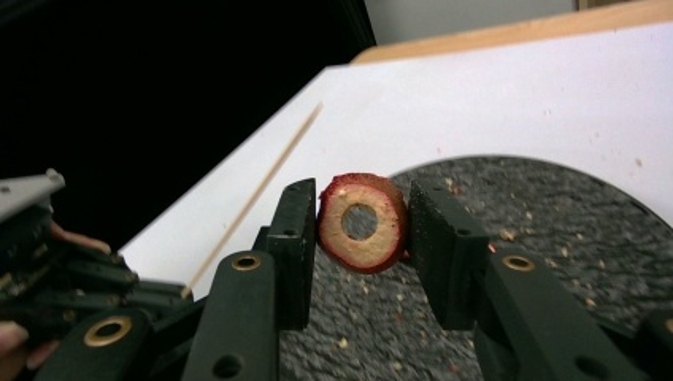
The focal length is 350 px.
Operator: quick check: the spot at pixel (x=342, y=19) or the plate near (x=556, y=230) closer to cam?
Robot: the plate near (x=556, y=230)
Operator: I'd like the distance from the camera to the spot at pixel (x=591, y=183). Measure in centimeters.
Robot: about 18cm
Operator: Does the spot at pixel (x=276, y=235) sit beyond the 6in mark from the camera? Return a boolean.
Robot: false
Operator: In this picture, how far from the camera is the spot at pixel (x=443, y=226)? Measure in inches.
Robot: about 3in
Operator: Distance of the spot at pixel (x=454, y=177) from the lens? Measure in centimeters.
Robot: about 23cm
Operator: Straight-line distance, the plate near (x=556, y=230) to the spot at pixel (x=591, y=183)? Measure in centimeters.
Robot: about 3cm
